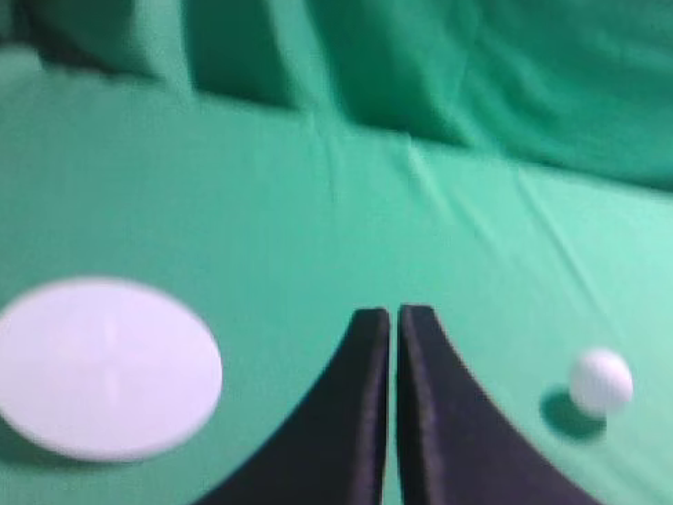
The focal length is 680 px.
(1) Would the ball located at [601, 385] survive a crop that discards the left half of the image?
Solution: Yes
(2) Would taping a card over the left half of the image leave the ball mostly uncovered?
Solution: Yes
